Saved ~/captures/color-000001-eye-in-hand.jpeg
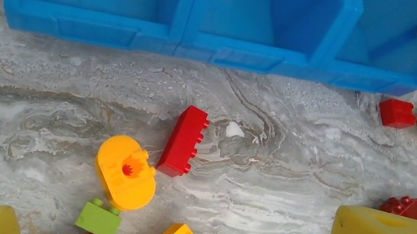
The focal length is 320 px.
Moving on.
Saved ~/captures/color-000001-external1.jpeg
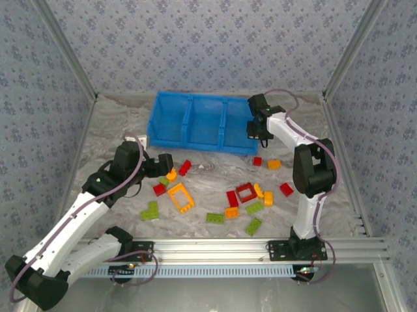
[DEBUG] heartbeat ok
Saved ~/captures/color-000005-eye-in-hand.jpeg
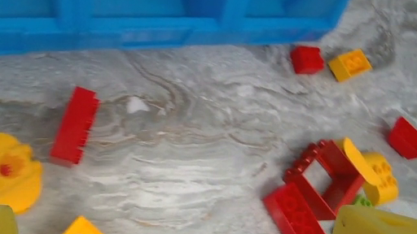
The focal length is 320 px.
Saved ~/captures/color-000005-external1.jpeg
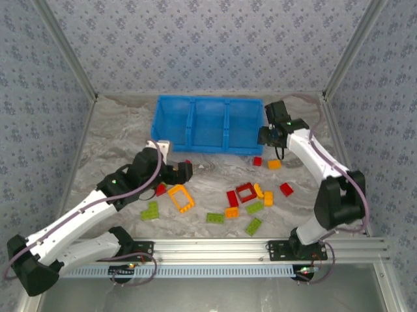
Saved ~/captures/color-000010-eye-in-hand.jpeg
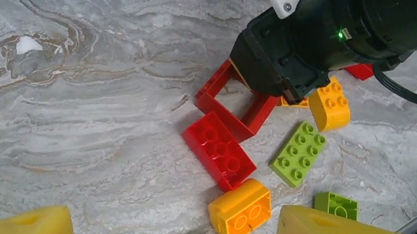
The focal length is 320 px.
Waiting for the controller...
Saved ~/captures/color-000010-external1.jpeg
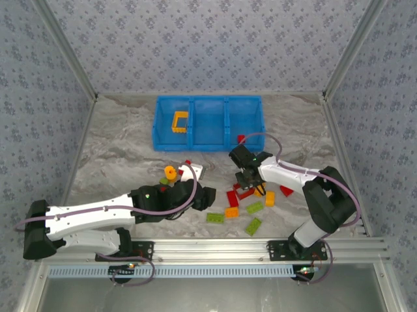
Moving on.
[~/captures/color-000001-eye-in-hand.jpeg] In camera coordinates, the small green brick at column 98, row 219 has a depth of 24.7 cm.
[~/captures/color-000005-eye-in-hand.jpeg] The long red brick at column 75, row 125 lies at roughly 26.3 cm from the camera.
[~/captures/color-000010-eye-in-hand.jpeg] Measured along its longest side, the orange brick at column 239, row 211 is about 5.5 cm.
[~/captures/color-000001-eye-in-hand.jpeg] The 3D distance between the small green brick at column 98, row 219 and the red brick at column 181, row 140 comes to 9.6 cm.
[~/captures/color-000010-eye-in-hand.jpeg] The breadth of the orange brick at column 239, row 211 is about 3.9 cm.
